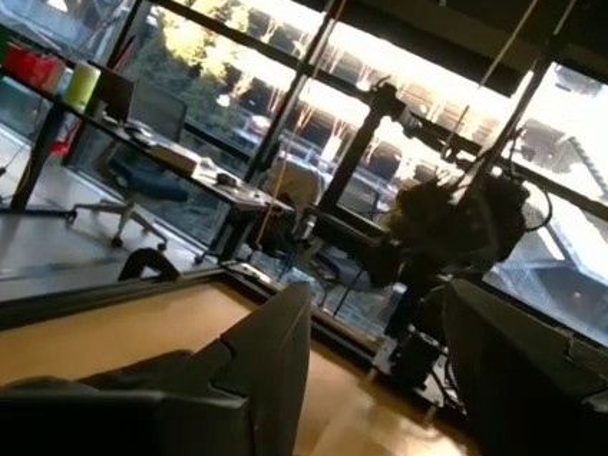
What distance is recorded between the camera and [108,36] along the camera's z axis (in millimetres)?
4009

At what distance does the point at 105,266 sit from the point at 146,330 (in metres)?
2.613

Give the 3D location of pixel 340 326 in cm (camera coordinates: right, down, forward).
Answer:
(6.9, 18.2, 86.0)

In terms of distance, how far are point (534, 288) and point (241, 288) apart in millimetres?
2921

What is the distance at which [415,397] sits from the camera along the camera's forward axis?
73.4 cm

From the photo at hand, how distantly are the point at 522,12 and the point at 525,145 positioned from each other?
892mm

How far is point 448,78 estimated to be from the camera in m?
3.314

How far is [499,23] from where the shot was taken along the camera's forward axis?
3.076 meters

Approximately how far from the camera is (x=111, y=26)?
13.118ft

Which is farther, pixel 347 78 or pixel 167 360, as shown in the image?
pixel 347 78

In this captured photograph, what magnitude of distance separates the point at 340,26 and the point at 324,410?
344.4 centimetres

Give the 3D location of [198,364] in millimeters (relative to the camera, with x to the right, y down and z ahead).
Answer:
(-15, 19, 66)

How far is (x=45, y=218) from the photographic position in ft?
10.414

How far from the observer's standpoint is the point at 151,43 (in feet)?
12.785

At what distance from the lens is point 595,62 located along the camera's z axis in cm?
286.9

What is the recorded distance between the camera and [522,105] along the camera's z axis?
306.6 cm

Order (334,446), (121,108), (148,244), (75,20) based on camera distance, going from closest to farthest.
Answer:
(334,446) → (121,108) → (148,244) → (75,20)

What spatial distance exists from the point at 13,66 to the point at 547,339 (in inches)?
118.60

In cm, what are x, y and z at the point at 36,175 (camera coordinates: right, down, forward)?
(-170.7, -33.5, 302.9)

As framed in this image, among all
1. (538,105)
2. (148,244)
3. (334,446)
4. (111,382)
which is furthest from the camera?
(148,244)

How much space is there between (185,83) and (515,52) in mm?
2514

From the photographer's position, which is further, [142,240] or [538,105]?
[142,240]
